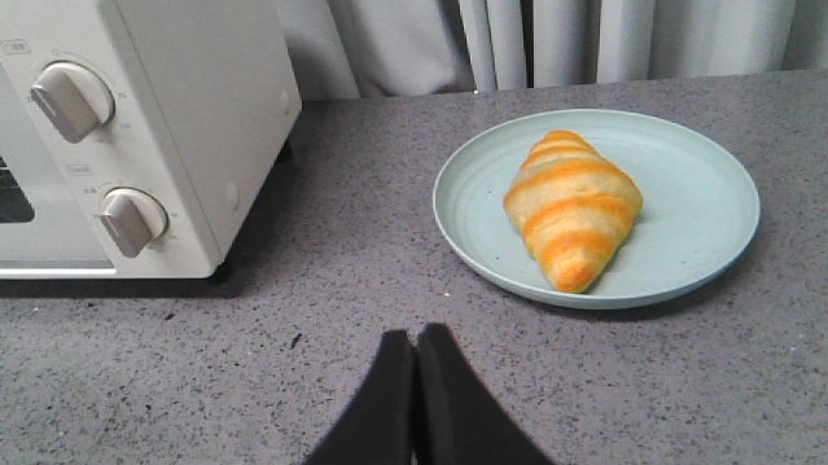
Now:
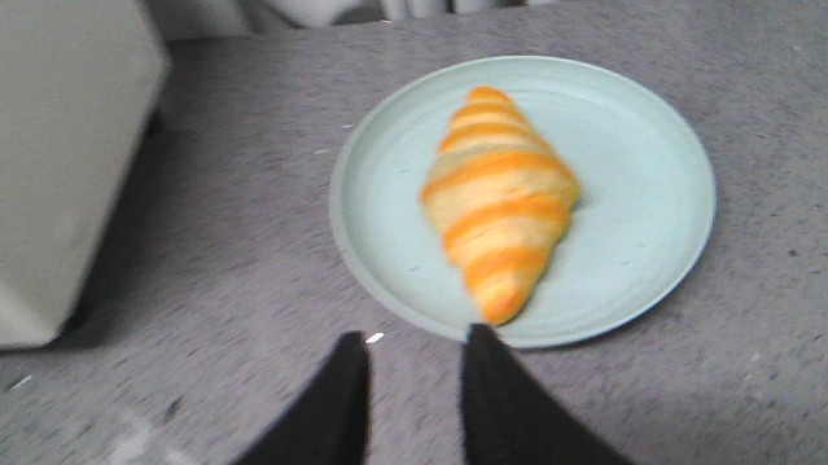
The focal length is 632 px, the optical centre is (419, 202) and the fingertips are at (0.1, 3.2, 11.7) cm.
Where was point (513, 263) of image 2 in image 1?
[583, 243]
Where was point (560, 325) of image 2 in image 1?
[624, 298]
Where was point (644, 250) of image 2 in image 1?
[699, 254]
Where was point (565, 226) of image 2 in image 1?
[629, 230]
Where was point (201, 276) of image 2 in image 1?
[321, 255]
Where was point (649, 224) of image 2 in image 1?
[704, 237]
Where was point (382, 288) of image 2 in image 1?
[473, 260]
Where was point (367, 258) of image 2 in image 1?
[459, 244]
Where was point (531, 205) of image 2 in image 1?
[600, 202]
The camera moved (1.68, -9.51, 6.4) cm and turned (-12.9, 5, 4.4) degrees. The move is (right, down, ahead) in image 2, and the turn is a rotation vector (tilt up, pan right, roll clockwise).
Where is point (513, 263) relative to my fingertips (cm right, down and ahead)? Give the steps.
In image 1: (583, 243)
Lens distortion: small
Without the rotation = (583, 243) rotated by (12.9, -5, -4.4) degrees = (524, 90)
Parallax in y = 90 − 263 = -173 px
Pixels from centre = 90 − 202 = -112 px
Depth = (focal length × move down − pixels from centre × move ahead) / parallax = (632 × (-9.51) − (-112) × 6.4) / (-173) = (-6010.32 − (-716.8)) / (-173) = -5293.52 / (-173) = 30.6 cm
Right of the camera = (x − centre x) × depth / focal length = (513 − 419) × 30.6 / 632 = 4.6 cm
Down from the camera = (y − centre y) × depth / focal length = (263 − 202) × 30.6 / 632 = 3.0 cm
From the fingertips = (right, down, depth) − fingertips = (4.6, 3.0, 30.6) − (0.1, 3.2, 11.7) = (4.5, -0.2, 18.9) cm
Between the fingers? no
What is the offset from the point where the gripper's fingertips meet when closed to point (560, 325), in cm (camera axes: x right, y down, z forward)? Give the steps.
In image 1: (624, 298)
Lens distortion: small
Without the rotation = (624, 298) rotated by (12.9, -5, -4.4) degrees = (565, 141)
Parallax in y = 141 − 325 = -184 px
Pixels from centre = 141 − 202 = -61 px
Depth = (focal length × move down − pixels from centre × move ahead) / parallax = (632 × (-9.51) − (-61) × 6.4) / (-184) = (-6010.32 − (-390.4)) / (-184) = -5619.92 / (-184) = 30.5 cm
Right of the camera = (x − centre x) × depth / focal length = (560 − 419) × 30.5 / 632 = 6.8 cm
Down from the camera = (y − centre y) × depth / focal length = (325 − 202) × 30.5 / 632 = 5.9 cm
From the fingertips = (right, down, depth) − fingertips = (6.8, 5.9, 30.5) − (0.1, 3.2, 11.7) = (6.7, 2.7, 18.8) cm
Between the fingers? no
